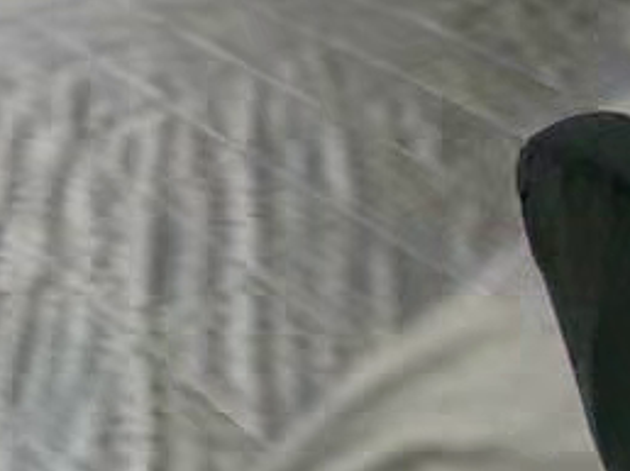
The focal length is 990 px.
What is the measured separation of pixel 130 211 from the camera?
2.228 ft

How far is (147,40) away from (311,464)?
0.493 meters

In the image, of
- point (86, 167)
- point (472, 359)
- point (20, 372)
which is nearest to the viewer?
point (472, 359)

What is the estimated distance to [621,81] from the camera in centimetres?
66.5

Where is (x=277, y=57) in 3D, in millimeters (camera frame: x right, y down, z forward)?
(-32, -153, 860)

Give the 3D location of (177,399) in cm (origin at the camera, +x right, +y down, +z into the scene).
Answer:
(-7.7, 9.0, 56.5)

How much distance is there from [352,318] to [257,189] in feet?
0.436

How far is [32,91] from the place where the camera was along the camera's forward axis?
776 mm

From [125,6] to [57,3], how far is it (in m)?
0.064

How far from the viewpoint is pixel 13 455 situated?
20.46 inches

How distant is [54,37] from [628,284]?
806mm

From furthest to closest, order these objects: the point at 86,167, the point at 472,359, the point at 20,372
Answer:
1. the point at 86,167
2. the point at 20,372
3. the point at 472,359

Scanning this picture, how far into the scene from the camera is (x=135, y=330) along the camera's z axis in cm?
59.8

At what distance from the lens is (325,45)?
2.900 feet

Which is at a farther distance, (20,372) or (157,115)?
(157,115)

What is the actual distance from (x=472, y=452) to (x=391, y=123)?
1.303 feet

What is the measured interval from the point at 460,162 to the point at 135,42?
0.960ft

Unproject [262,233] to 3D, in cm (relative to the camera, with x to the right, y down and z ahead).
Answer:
(-3.6, -0.2, 68.3)

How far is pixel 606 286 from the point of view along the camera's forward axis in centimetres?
9.7

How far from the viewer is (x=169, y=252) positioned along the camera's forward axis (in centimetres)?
65.5

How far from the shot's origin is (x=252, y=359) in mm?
596

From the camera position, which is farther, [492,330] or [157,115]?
[157,115]
